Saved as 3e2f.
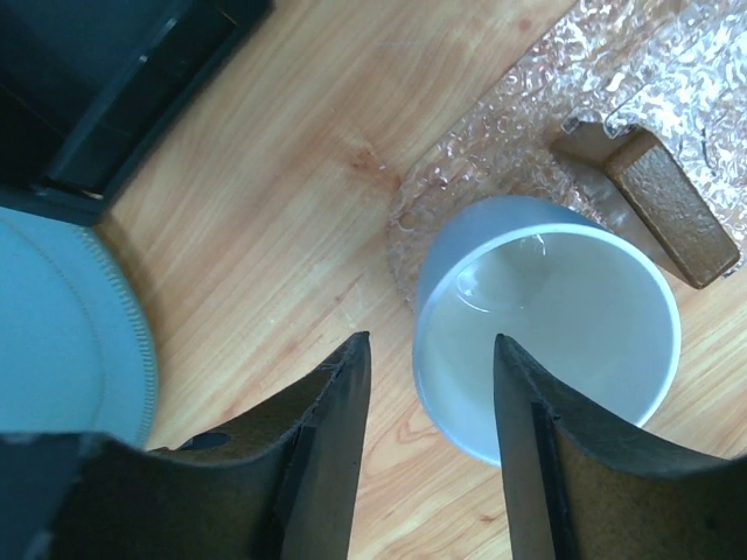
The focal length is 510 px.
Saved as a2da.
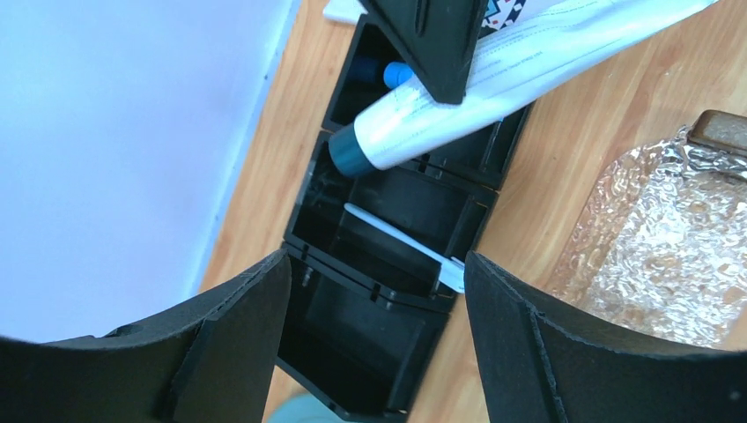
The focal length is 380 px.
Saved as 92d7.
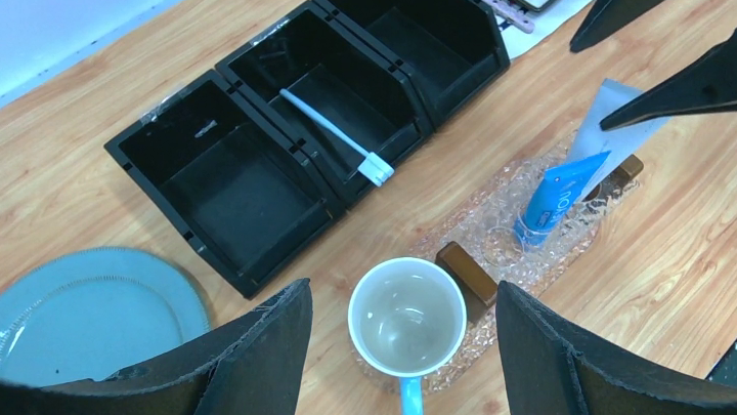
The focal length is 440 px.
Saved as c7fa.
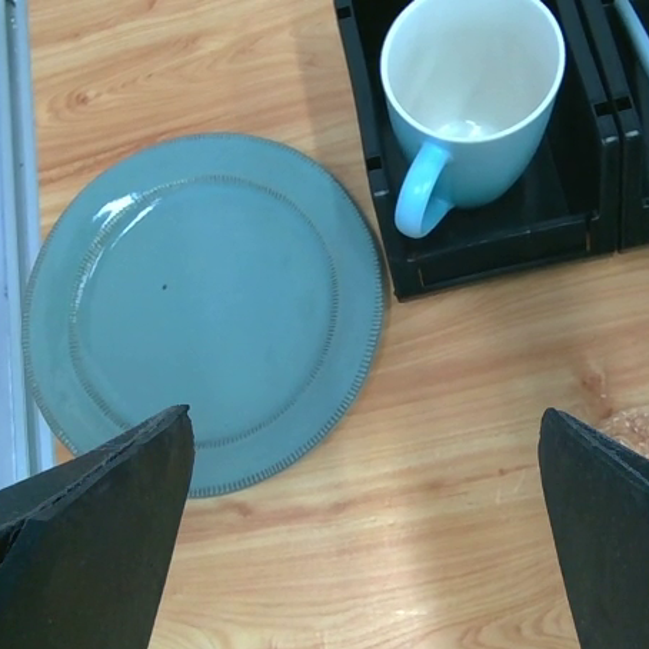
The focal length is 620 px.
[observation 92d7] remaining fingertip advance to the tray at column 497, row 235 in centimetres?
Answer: 20.0 centimeters
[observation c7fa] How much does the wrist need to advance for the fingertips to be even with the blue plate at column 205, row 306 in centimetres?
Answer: 17.6 centimeters
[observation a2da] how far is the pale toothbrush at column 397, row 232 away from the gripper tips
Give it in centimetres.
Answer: 23.4 centimeters
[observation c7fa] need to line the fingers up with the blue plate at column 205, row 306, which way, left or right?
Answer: Left
